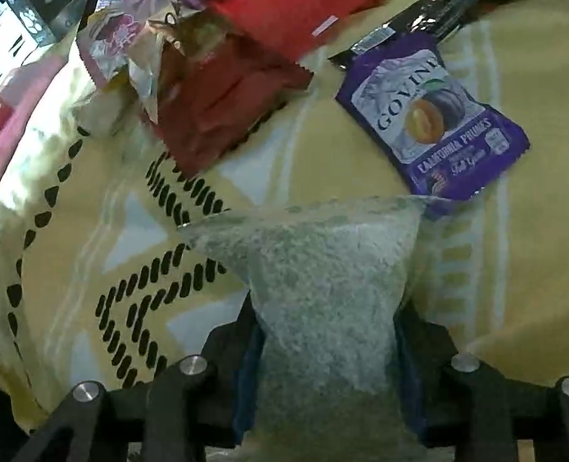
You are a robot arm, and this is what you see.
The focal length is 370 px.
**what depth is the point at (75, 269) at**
167 mm

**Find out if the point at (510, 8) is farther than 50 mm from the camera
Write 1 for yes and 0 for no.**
1

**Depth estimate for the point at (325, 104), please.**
148 mm

